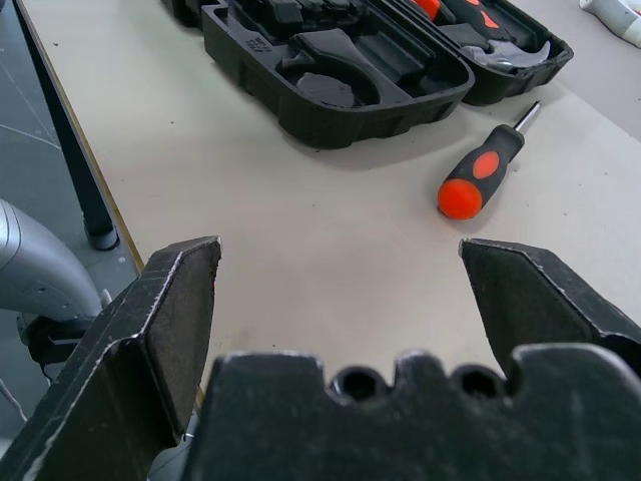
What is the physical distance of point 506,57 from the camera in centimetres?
29.6

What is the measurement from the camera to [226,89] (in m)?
0.221

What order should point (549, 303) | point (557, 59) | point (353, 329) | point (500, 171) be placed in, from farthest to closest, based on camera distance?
point (557, 59) → point (500, 171) → point (353, 329) → point (549, 303)

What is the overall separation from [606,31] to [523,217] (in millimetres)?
471

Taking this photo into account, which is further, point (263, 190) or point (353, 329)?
point (263, 190)

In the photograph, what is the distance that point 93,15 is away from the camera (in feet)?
0.771

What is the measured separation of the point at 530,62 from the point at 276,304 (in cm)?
28.2

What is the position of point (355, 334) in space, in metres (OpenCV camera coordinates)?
(0.014, 0.035, 0.145)

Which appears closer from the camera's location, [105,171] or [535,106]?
[105,171]

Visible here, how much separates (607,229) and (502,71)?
13.1 centimetres

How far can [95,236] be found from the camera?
2.827 feet

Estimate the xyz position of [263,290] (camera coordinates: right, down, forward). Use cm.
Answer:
(-1.9, 1.9, 14.7)

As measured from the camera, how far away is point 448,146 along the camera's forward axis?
24.1 centimetres

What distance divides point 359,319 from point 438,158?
125 mm

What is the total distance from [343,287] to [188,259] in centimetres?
8.7

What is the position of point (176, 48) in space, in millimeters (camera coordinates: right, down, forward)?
(-83, -114, 234)

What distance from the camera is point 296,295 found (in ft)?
0.489

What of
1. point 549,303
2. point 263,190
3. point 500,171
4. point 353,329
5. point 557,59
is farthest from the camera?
point 557,59

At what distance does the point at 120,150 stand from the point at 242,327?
0.100 metres

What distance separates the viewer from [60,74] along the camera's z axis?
0.643ft

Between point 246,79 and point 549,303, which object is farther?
point 246,79

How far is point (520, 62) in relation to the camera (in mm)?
295

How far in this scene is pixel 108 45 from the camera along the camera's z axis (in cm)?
22.0
